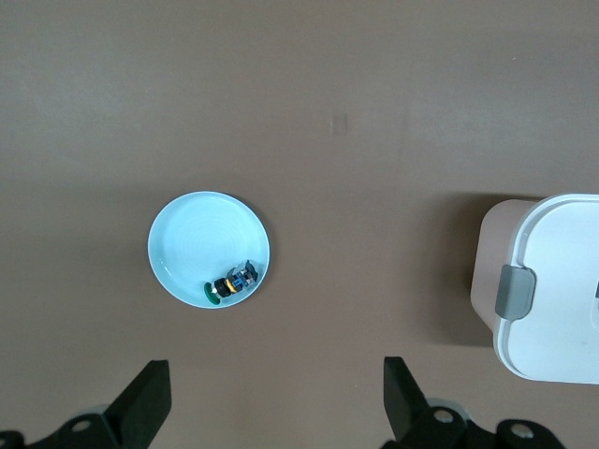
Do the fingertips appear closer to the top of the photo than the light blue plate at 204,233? No.
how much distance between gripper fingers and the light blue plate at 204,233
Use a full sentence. Right now, the light blue plate at 204,233 is 17.0 in from the gripper tips.
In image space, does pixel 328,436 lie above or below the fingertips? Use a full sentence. In the photo, pixel 328,436 is below the fingertips.
